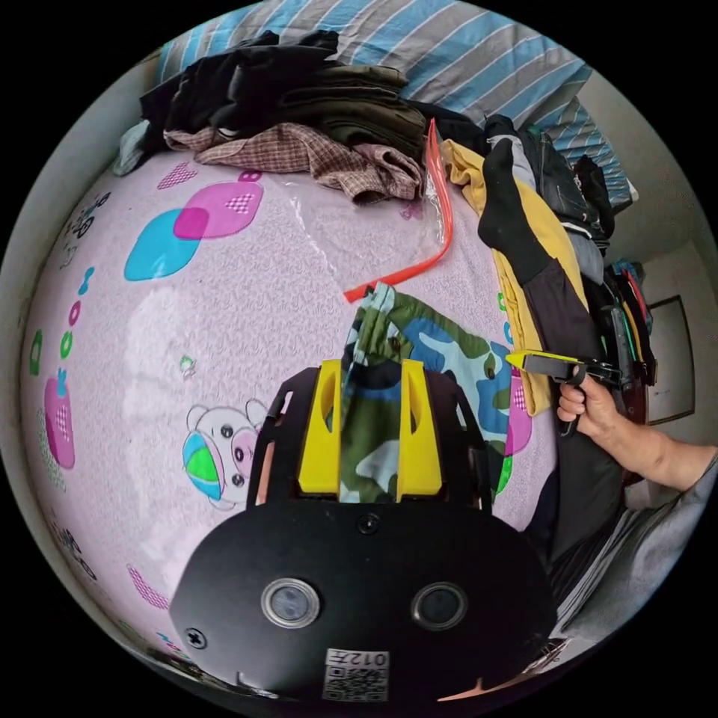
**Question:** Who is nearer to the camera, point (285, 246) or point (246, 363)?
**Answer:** Point (246, 363)

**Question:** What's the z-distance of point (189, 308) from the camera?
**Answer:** About 19.3cm

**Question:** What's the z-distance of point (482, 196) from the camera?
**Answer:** About 33.4cm

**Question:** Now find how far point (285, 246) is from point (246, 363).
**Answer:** About 16.0cm

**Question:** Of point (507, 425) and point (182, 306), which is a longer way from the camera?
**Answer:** Point (507, 425)

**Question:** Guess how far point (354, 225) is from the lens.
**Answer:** About 27.9cm

